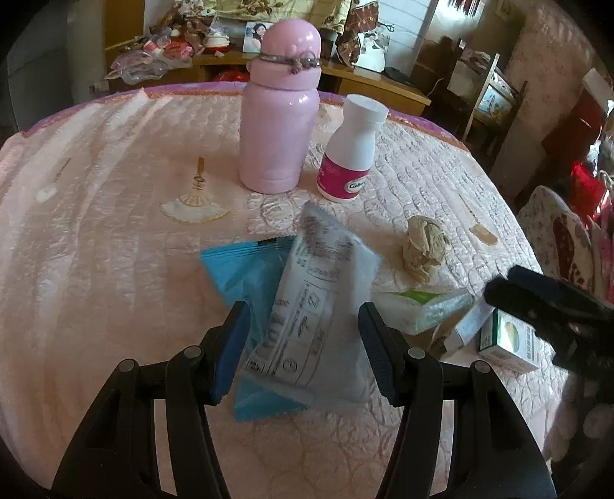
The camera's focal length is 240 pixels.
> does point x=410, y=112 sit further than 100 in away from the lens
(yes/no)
no
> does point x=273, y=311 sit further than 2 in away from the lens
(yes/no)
yes
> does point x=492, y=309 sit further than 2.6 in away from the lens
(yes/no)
yes
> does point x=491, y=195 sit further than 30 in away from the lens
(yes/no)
no
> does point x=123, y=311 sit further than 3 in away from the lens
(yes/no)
yes
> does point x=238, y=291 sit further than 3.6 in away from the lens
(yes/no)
yes
